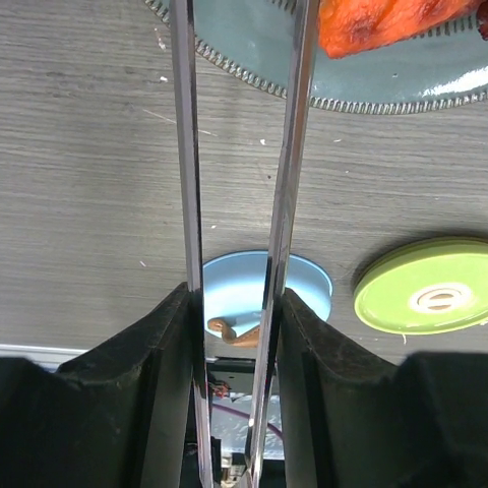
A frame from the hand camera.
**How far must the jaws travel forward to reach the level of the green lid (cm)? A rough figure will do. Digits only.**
7

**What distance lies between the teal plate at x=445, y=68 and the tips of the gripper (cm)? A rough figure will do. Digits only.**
11

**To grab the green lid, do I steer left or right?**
right

